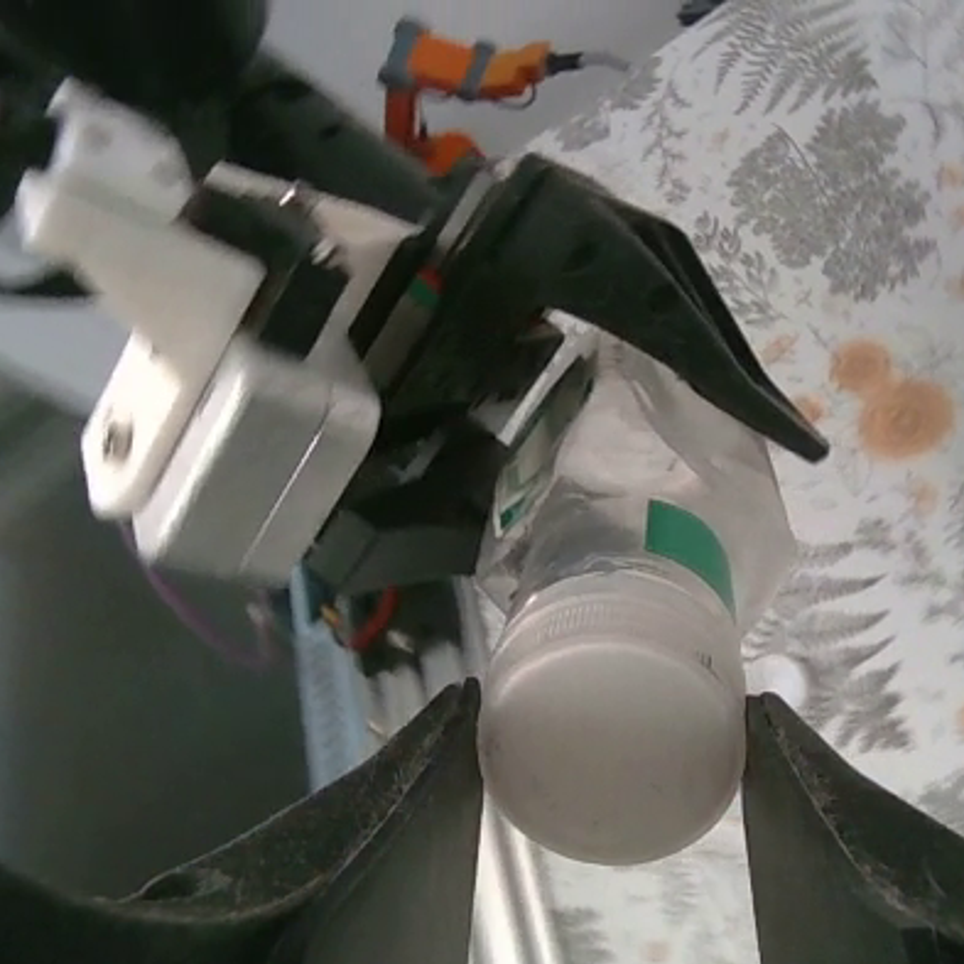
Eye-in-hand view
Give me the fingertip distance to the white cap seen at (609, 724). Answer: About 0.014 meters.
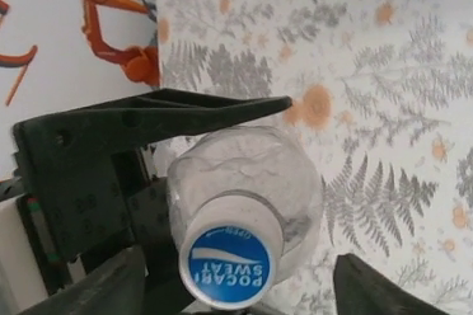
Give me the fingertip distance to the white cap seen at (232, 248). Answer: About 0.008 meters.
